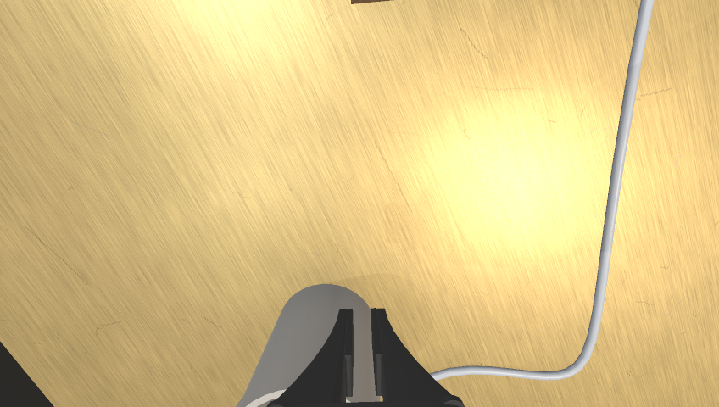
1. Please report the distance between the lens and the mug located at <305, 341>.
15 cm
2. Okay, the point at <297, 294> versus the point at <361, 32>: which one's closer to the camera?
The point at <361, 32>
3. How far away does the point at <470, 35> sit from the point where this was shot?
17 cm
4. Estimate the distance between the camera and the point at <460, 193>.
19 cm
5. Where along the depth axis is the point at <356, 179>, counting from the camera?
19 cm
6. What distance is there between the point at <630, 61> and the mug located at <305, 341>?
23 cm
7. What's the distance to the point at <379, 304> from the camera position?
21 cm
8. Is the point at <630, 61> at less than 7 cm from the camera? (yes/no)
No
